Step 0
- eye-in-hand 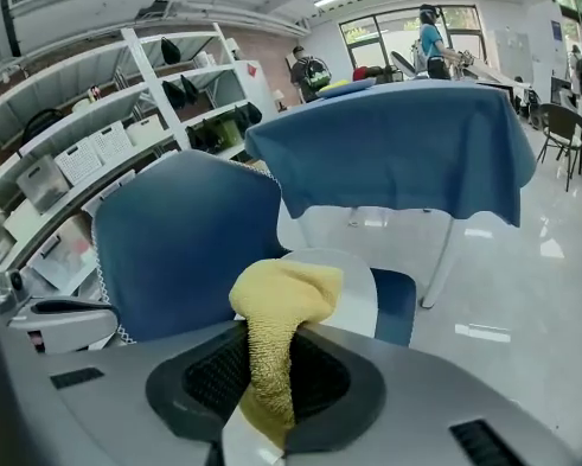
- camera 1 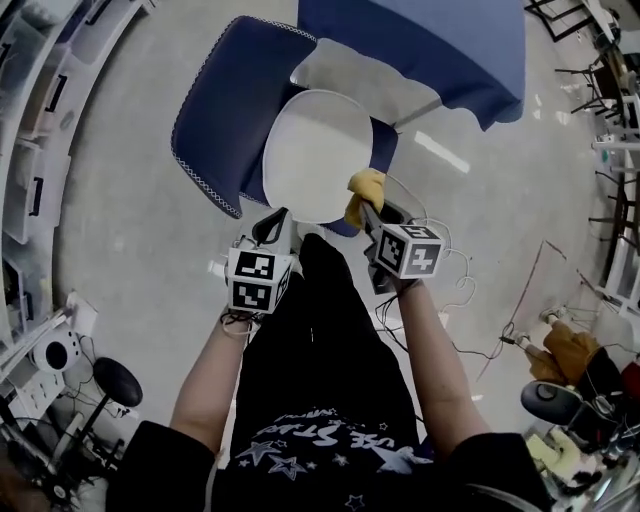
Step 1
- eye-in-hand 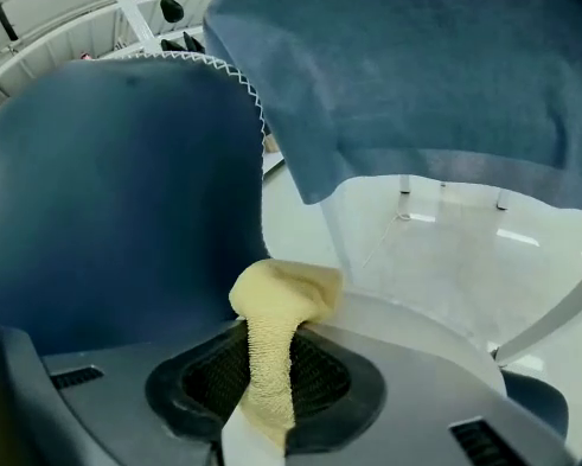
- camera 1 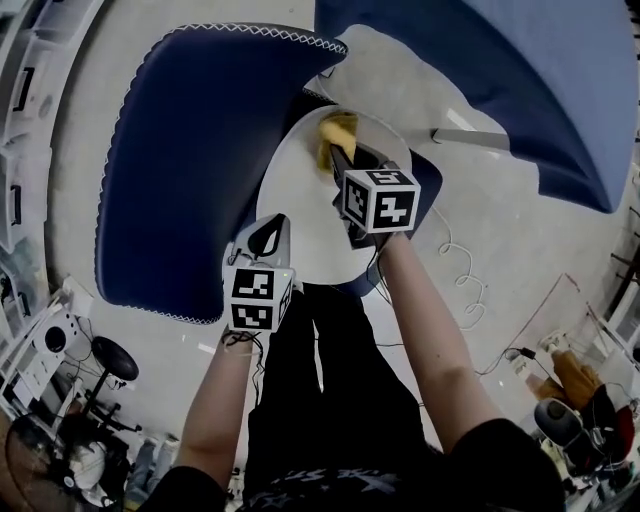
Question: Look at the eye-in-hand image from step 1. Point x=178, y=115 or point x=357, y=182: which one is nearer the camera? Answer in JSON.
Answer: {"value": "point x=178, y=115"}

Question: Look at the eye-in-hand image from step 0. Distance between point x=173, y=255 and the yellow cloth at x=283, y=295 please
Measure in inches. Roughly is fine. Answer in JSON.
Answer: {"value_in": 12}

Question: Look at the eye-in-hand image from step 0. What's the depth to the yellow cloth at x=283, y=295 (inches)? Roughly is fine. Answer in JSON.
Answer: {"value_in": 4}

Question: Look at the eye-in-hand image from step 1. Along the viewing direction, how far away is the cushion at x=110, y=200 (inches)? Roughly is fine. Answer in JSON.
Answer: {"value_in": 4}

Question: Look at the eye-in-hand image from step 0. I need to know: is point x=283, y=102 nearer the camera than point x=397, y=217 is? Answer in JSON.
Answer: {"value": false}

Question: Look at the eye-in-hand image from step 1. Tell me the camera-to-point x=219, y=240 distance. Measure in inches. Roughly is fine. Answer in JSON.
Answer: {"value_in": 7}

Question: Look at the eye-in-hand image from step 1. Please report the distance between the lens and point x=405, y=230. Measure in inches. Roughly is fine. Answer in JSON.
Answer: {"value_in": 29}

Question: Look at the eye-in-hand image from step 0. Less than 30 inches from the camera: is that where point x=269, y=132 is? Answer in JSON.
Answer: {"value": true}

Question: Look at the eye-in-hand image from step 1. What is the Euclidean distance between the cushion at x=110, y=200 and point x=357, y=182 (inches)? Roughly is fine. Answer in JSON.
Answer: {"value_in": 48}

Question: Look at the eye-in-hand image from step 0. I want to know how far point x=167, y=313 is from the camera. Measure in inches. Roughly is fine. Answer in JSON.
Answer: {"value_in": 11}

